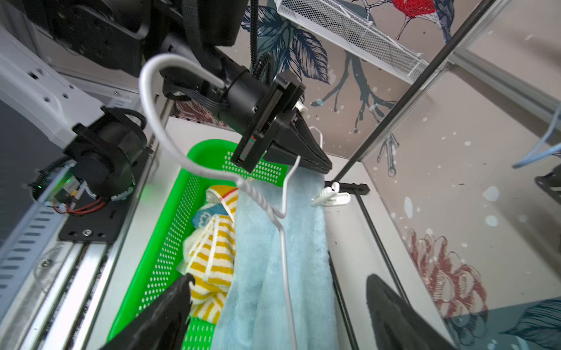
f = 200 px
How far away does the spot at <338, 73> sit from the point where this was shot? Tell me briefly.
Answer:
Approximately 60.1 centimetres.
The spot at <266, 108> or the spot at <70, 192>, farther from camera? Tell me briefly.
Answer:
Farther: the spot at <70, 192>
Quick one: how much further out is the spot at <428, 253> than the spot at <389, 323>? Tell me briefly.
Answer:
The spot at <428, 253> is farther by 50.4 centimetres.
